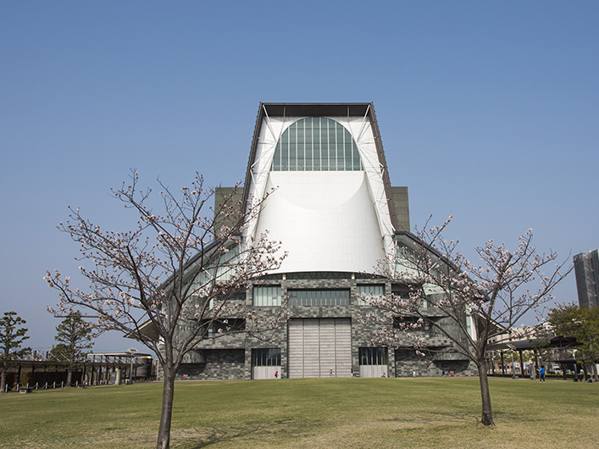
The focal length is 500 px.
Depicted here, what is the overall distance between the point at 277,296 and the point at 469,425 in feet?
185

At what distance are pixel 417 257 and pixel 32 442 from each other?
13782mm

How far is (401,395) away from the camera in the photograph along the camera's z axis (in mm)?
26572

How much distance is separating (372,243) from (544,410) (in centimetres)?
5501

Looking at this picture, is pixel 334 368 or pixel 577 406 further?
pixel 334 368

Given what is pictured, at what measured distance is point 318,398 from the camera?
25.6 meters

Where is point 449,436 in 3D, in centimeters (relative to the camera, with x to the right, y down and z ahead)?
(392, 555, 1279)

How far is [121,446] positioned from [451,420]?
994cm

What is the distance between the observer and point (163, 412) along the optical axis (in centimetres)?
1183

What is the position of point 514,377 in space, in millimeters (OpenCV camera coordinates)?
(23749, 16861, 53666)

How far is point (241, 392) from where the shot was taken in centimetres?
3285

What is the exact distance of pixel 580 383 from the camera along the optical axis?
127 ft

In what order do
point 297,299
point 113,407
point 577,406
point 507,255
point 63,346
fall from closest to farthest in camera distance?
point 507,255 → point 577,406 → point 113,407 → point 63,346 → point 297,299

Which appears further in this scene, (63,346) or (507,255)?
(63,346)

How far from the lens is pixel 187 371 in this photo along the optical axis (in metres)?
68.8

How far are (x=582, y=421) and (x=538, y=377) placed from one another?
44.1 metres

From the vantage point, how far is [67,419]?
18.9 metres

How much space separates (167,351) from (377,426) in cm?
701

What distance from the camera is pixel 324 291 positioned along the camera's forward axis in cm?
6948

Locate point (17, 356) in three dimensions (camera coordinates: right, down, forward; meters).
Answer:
(-27.34, 12.79, 49.30)

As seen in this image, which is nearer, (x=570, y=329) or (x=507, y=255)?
(x=507, y=255)

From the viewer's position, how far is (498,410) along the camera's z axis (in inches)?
727

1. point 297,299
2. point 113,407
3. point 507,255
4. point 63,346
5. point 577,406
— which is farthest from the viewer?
point 297,299
